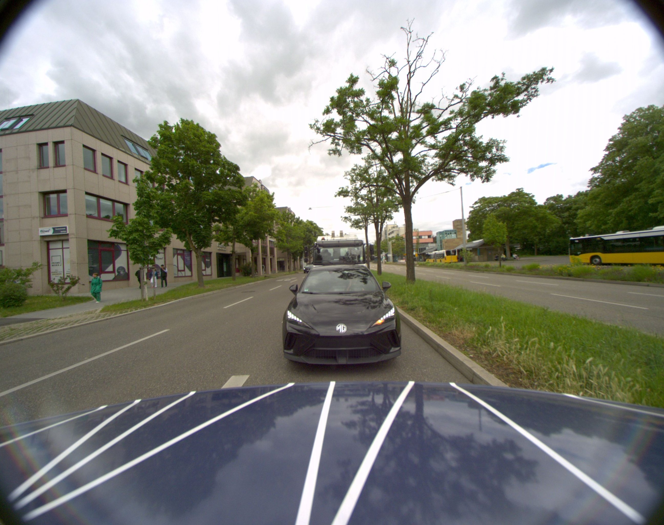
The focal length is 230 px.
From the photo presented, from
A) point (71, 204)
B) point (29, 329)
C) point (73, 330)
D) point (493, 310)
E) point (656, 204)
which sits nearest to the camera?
point (493, 310)

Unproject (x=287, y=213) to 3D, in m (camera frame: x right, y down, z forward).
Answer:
(-10.08, -11.26, 50.83)

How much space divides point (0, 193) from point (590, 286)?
3724 cm

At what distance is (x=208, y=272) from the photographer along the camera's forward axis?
29.6 m

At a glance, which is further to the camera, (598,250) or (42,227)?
(598,250)

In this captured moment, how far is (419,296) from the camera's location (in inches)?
320

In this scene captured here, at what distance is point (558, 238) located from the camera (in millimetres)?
51244

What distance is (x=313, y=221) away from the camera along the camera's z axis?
70.8 meters

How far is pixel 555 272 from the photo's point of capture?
54.6ft

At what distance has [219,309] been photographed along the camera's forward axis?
30.8 ft

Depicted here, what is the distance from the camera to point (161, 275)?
18.0 m

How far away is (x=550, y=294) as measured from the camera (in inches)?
401

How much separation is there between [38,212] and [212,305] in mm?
16053

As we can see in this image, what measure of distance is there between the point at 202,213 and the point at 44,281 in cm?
1079

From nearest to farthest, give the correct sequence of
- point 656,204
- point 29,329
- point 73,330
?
point 73,330 < point 29,329 < point 656,204

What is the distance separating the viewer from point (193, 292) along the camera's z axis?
1393cm

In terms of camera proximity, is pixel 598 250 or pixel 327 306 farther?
pixel 598 250

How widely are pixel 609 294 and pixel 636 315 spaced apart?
478 centimetres

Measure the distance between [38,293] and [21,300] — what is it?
265 inches

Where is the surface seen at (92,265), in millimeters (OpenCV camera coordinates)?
(-17062, 31, 16546)

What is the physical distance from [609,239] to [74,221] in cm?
4211

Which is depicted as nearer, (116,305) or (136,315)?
(136,315)

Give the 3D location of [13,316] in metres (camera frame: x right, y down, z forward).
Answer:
(-13.15, 2.13, 9.58)
